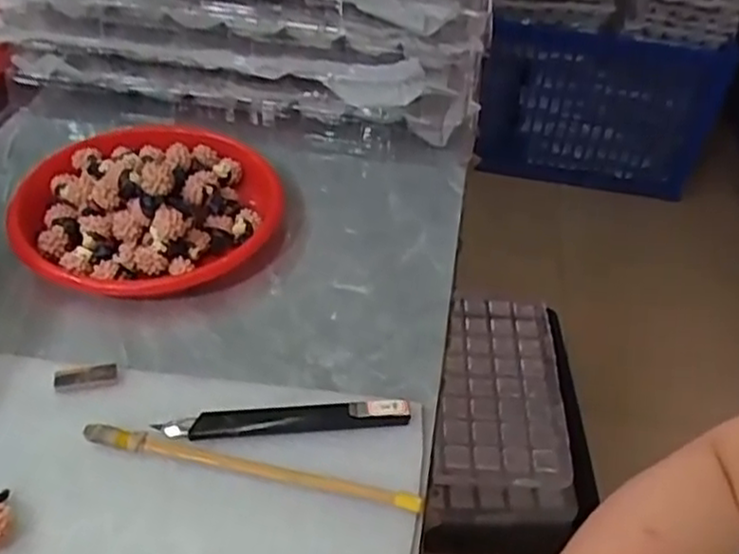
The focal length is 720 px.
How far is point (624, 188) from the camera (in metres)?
1.980

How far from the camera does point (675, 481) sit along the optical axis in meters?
0.352

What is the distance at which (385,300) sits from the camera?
0.494 metres

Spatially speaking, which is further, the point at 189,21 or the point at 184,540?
the point at 189,21

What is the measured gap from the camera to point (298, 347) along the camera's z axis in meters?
0.462

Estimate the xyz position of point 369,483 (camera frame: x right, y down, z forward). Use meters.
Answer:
(0.000, 0.110, 0.386)

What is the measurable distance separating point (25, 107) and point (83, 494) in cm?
40.0

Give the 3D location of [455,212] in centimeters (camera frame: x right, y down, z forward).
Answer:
(6.8, -5.1, 56.6)

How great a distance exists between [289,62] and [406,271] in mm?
200

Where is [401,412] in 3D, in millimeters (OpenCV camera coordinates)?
(19, 78, 414)

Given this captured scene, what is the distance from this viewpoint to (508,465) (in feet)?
3.805

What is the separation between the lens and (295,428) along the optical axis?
0.405 m

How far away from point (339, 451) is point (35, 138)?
1.300 feet

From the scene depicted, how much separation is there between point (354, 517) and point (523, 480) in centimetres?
83.6

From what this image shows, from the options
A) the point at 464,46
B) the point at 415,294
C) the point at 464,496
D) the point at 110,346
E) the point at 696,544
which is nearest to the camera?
the point at 696,544

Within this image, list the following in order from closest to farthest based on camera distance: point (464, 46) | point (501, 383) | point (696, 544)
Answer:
point (696, 544) → point (464, 46) → point (501, 383)

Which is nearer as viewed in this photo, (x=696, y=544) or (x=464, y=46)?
(x=696, y=544)

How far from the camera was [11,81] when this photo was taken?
0.643 metres

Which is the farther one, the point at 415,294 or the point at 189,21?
the point at 189,21

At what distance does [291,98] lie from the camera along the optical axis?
23.98 inches

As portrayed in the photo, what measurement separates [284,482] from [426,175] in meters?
0.304

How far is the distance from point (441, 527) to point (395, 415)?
80.6 cm

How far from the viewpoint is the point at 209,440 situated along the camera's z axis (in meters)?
0.397
